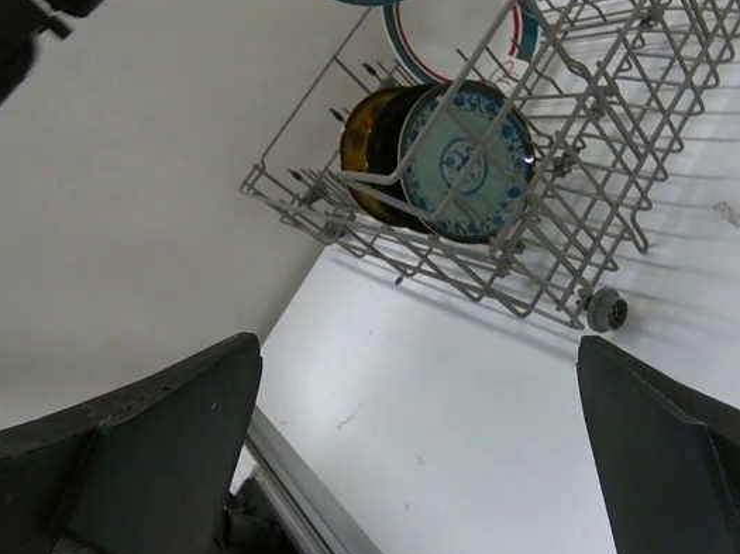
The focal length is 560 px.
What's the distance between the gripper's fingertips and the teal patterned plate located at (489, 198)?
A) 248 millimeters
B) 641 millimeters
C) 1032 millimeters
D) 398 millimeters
D
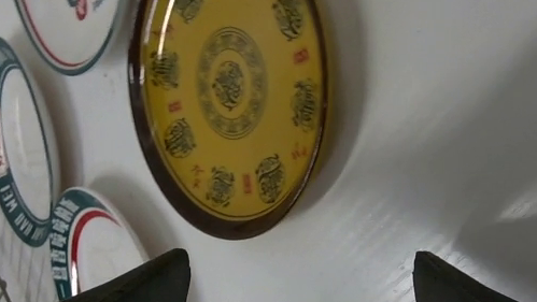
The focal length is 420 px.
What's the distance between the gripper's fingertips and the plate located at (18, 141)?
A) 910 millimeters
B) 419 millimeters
B
